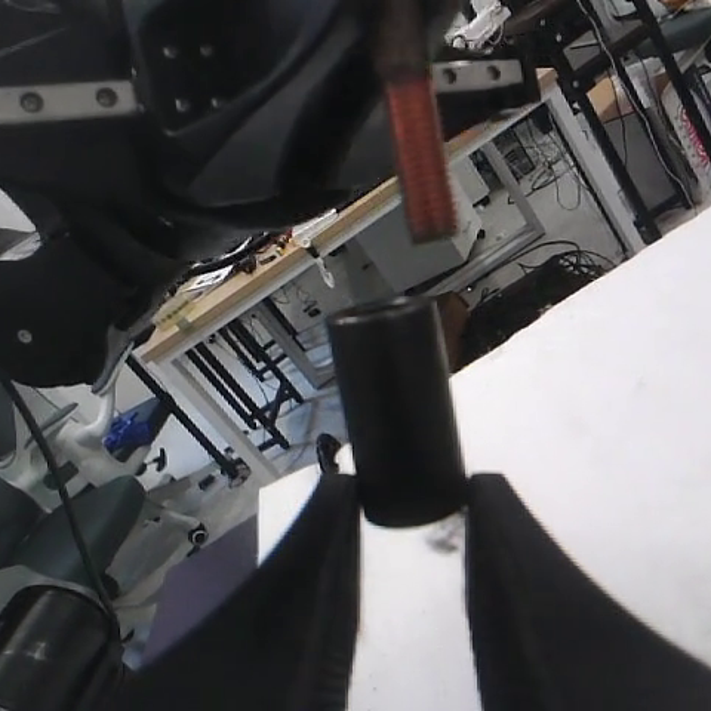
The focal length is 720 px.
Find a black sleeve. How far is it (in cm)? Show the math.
Location: (396, 403)
Edges: (380, 302), (421, 524)
Apparent span = sqrt((421 - 380)^2 + (524 - 302)^2) = 226 px
Physical span ≈ 3.5 cm
Depth = focal length * physical span / apparent span = 720 * 3.5 / 226 = 11.2 cm
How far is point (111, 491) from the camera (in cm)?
206.4
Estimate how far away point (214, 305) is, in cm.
174.4
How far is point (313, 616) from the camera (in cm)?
7.6
